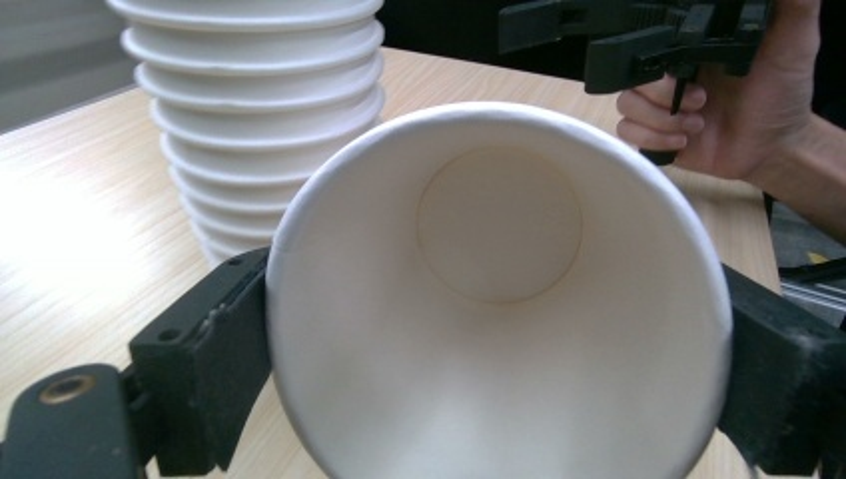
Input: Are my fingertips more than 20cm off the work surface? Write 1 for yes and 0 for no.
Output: 0
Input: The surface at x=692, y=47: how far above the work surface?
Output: about 12.7cm
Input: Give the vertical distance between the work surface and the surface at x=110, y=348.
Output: about 0.0cm
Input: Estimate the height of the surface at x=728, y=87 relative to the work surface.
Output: about 8.7cm
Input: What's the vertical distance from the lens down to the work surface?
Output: about 18.3cm
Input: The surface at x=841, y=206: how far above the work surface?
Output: about 2.1cm
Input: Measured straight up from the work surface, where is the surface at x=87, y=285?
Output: about 0.0cm
